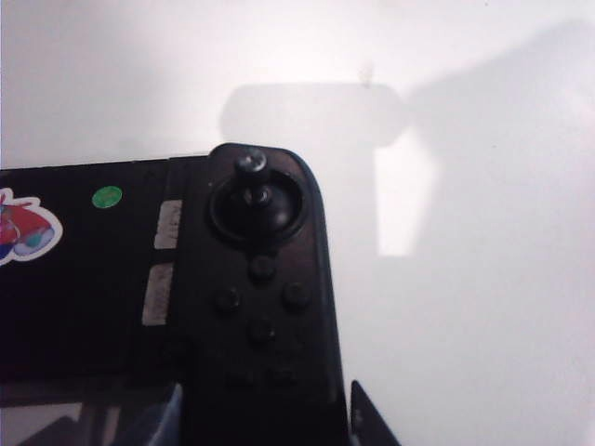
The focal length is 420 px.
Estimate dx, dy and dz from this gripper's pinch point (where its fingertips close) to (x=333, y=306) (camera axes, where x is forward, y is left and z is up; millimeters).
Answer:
(12, -17, 16)

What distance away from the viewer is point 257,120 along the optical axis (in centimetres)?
19.3

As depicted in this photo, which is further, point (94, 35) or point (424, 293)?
point (94, 35)

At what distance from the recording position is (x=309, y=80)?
20.4 centimetres

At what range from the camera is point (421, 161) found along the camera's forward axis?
0.178 meters

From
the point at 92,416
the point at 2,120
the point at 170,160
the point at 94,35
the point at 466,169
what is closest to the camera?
the point at 92,416

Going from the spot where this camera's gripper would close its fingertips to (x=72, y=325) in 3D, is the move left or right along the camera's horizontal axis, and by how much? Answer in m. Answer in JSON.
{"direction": "left", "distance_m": 0.055}

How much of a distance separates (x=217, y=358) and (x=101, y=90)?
0.162m

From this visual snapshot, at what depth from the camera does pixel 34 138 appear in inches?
7.58

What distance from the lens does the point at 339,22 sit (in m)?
0.223

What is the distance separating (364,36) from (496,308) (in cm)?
14.7

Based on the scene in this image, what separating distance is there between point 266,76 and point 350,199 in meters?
0.080

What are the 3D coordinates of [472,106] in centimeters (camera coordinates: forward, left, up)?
(19.2, -7.7, 5.2)

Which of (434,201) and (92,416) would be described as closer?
(92,416)

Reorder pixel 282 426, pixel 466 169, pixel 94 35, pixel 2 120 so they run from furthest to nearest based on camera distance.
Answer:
pixel 94 35 → pixel 2 120 → pixel 466 169 → pixel 282 426

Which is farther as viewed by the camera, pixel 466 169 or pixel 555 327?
pixel 466 169

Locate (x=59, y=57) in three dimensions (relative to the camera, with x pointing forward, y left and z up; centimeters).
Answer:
(21.9, 12.6, 8.5)

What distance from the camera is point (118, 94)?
8.03 inches

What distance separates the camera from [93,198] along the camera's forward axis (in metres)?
0.146

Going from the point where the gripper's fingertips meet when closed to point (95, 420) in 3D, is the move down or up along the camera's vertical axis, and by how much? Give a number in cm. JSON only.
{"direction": "down", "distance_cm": 2.4}

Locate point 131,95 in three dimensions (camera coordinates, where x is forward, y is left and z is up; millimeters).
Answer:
(203, 82, 61)

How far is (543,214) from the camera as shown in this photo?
0.537 ft

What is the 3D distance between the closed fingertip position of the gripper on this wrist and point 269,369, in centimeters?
0.4

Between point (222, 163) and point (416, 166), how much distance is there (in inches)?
3.33

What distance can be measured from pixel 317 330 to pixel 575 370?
3.70 inches

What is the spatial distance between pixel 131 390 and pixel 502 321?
118 mm

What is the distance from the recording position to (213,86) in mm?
204
